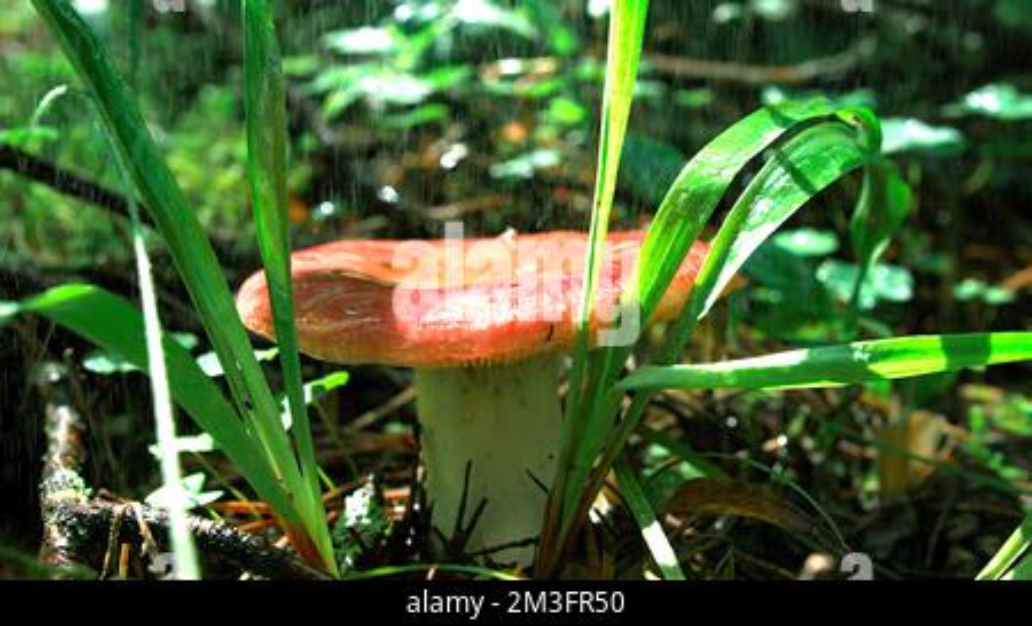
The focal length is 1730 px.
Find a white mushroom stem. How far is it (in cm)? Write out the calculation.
Pixel: (494, 448)
Opposite edges: (489, 365), (494, 560)
Span in pixels = √((494 − 489)² + (560 − 365)²) = 195 px
True span ≈ 4.3 cm
Distance from the camera = focal length × true span / span in pixels = 1730 × 4.3 / 195 = 38.1 cm
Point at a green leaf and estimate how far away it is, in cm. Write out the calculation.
Pixel: (182, 372)
Opposite edges: (56, 287), (292, 507)
Span in pixels = √((292 − 56)² + (507 − 287)²) = 323 px
True span ≈ 5.6 cm
Distance from the camera = focal length × true span / span in pixels = 1730 × 5.6 / 323 = 30.0 cm
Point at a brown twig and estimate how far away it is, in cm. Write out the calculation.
Pixel: (124, 519)
Opposite edges: (44, 466), (322, 578)
Span in pixels = √((322 − 44)² + (578 − 466)²) = 300 px
True span ≈ 5.9 cm
Distance from the camera = focal length × true span / span in pixels = 1730 × 5.9 / 300 = 34.0 cm
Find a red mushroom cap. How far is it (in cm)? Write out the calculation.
Pixel: (452, 296)
Opposite edges: (241, 310), (696, 274)
Span in pixels = √((696 − 241)² + (310 − 274)²) = 456 px
True span ≈ 9.1 cm
Distance from the camera = focal length × true span / span in pixels = 1730 × 9.1 / 456 = 34.5 cm
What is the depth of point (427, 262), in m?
0.40
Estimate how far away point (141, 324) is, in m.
0.30
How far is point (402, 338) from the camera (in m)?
0.33
